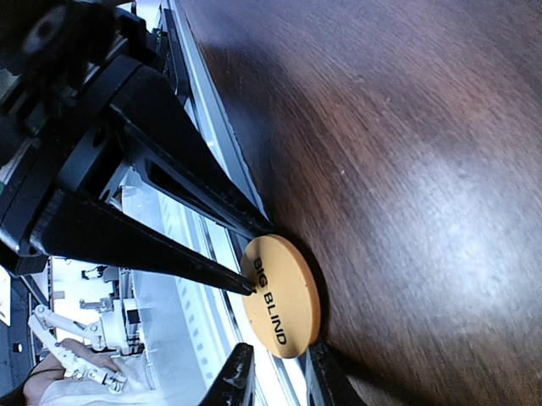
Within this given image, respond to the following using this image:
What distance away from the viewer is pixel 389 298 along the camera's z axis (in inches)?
2.63

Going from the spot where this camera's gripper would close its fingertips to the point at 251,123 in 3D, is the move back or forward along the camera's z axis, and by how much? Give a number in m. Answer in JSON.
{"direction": "forward", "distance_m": 0.031}

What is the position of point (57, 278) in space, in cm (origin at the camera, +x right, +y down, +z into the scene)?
(-247.7, 88.9, 254.1)

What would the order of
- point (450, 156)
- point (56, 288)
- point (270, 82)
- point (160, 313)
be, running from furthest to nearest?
point (56, 288)
point (160, 313)
point (270, 82)
point (450, 156)

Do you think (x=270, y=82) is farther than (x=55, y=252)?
Yes

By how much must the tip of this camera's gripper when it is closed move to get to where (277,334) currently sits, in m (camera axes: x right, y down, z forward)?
(-0.001, -0.006, 0.005)

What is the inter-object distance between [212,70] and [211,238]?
0.102 m

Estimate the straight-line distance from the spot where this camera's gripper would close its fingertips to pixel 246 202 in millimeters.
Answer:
56

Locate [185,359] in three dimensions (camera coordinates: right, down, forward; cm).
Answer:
(-8.1, 14.3, 22.3)

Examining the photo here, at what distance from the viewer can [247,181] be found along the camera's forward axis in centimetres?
12.7

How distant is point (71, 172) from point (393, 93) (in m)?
0.092

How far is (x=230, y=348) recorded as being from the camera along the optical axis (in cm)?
14.3

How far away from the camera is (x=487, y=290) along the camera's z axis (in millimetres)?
46

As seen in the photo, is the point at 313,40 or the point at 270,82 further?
the point at 270,82

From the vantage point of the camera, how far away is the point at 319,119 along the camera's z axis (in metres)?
0.087

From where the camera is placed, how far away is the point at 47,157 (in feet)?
0.204

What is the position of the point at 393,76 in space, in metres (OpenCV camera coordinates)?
(0.030, -0.031, 0.064)

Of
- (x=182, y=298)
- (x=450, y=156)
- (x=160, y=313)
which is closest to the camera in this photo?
(x=450, y=156)

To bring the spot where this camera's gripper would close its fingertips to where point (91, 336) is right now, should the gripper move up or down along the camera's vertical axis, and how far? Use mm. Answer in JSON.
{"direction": "down", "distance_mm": 342}

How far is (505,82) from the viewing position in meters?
0.041

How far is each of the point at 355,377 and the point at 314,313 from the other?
25 mm

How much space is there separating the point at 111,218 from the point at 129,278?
0.598m

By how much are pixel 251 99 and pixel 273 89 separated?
0.019 m

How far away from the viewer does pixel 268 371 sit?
0.114 metres

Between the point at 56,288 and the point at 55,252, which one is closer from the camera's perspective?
the point at 55,252

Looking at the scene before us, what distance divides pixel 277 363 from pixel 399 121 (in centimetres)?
10.3

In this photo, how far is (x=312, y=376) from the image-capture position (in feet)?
0.248
